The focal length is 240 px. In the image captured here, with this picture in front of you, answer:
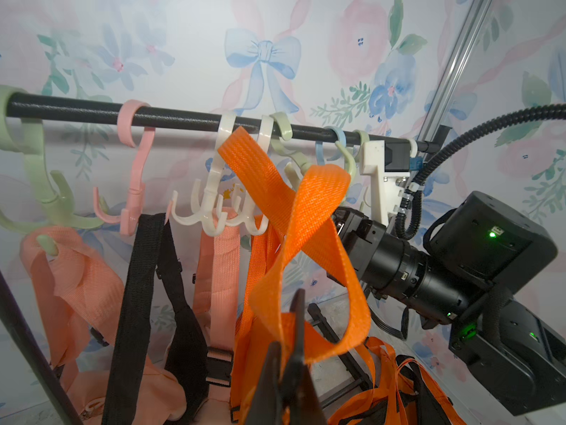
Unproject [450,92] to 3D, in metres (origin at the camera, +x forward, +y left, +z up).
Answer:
(0.638, -0.452, 0.302)

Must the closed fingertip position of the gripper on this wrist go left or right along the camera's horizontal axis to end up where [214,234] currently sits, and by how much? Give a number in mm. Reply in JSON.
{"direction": "left", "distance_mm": 80}

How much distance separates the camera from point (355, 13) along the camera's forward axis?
0.458 meters

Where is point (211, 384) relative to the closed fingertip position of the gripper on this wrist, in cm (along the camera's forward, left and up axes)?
(30.0, 12.0, -21.7)

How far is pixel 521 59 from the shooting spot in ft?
1.741

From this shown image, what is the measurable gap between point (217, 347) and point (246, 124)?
1.052 feet

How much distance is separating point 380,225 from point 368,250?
0.085 feet

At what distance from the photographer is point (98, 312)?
0.257m

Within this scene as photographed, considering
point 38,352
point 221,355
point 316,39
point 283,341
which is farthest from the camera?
point 316,39

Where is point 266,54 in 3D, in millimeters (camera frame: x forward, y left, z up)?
(416, 28, 256)

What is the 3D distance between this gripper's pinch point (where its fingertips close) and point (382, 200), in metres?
0.195

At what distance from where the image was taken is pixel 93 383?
1.322ft

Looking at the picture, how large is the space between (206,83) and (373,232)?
1.129ft

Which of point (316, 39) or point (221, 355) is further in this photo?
point (316, 39)

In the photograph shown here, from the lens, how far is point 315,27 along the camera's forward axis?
1.425 feet

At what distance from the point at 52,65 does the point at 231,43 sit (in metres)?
0.233

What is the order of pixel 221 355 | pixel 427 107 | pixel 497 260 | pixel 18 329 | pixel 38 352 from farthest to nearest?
pixel 427 107
pixel 221 355
pixel 38 352
pixel 18 329
pixel 497 260

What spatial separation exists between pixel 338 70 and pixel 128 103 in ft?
1.394

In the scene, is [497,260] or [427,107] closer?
[497,260]

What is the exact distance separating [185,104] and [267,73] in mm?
154

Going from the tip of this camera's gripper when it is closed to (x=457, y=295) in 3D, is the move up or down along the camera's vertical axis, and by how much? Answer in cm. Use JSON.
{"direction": "down", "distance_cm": 2.2}

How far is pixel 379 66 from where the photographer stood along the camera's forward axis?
534 millimetres

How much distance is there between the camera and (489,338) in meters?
0.198

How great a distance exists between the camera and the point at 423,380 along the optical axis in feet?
1.911

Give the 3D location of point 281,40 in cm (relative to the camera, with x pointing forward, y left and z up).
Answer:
(41.7, 0.3, 27.8)

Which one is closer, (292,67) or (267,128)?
(267,128)

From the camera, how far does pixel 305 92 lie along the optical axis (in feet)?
1.578
